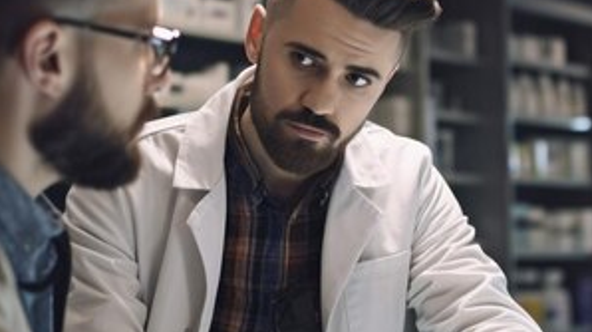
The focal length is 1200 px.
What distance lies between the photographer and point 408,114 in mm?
6052

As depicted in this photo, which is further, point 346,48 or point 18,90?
point 346,48

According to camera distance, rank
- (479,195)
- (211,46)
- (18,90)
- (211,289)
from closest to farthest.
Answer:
(18,90), (211,289), (211,46), (479,195)

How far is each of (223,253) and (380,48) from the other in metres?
0.43

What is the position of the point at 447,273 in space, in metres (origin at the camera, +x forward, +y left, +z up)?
(2.09, -0.26, -0.19)

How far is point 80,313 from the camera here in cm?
181

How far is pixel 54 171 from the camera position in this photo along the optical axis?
1175 millimetres

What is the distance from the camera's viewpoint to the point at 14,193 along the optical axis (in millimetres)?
1128

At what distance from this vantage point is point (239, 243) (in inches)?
80.5

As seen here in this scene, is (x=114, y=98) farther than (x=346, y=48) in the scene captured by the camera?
No

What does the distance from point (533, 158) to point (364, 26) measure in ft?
16.7

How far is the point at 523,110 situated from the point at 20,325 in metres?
6.01

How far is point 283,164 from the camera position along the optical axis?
2.03m

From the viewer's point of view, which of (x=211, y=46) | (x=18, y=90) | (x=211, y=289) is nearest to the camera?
(x=18, y=90)

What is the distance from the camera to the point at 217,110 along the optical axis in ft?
6.93

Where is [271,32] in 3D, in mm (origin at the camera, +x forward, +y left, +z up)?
(2037, 42, 226)

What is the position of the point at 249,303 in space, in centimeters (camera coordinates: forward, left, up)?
(203, 8, -23)

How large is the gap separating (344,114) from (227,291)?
1.17ft

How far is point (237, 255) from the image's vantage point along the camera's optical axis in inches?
80.2

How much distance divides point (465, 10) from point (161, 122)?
15.5ft

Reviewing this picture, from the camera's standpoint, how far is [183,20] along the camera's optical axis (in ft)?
16.4

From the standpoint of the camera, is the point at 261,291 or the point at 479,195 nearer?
the point at 261,291

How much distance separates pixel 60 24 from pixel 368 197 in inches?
43.5
